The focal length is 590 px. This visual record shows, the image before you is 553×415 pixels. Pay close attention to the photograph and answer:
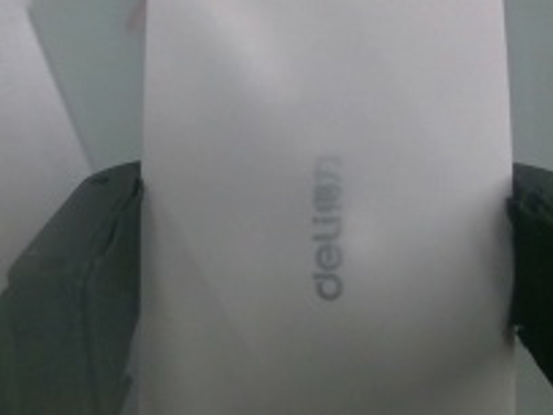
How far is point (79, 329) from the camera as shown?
2.46 inches

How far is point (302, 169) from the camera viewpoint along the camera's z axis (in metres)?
0.09

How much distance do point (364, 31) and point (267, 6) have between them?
0.053 feet

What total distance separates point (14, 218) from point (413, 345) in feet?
0.38

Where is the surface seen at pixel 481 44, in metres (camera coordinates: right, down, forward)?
(0.032, -0.025, 0.091)

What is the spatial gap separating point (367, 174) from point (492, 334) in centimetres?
2.7

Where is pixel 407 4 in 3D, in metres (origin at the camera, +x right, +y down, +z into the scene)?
(0.021, -0.033, 0.093)

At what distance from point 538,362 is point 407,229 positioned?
0.02m

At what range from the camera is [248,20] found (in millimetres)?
92

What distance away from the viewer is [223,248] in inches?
3.24

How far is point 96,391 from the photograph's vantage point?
0.07 m

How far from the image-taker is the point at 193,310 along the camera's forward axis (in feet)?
0.26

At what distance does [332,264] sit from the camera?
0.08 metres

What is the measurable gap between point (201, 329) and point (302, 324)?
13 millimetres

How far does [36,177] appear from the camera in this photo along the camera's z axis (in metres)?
0.16

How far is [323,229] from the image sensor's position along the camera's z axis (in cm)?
8.2

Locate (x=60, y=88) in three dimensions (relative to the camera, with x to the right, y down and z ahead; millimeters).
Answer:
(-67, -37, 179)

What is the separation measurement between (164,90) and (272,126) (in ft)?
0.06
